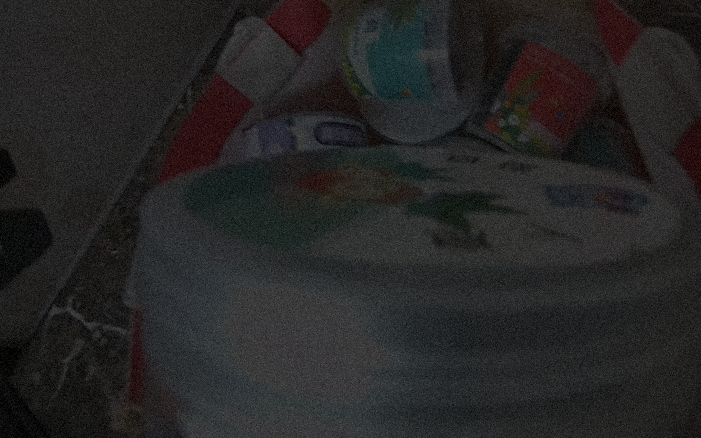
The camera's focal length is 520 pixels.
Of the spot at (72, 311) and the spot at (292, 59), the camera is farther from the spot at (72, 311).
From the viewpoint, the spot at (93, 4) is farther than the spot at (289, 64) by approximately 12.3 inches.
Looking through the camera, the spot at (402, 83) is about 10.5 inches away.
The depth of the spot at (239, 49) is 11.4 inches.
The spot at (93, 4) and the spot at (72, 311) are 12.9 inches apart.
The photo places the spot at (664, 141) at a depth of 7.6 inches.
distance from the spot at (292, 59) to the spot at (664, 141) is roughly 8.0 inches
